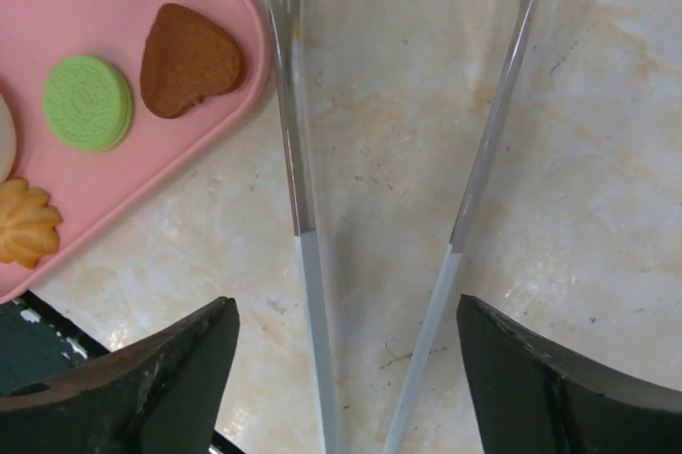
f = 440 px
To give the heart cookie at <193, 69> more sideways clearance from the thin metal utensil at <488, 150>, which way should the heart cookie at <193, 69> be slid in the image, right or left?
Left

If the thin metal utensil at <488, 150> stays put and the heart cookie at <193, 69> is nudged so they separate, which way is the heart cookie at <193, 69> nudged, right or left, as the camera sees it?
Left

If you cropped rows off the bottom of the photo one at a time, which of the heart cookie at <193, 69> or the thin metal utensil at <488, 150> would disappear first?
The thin metal utensil

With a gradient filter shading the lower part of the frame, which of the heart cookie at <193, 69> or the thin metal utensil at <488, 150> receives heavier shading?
The thin metal utensil

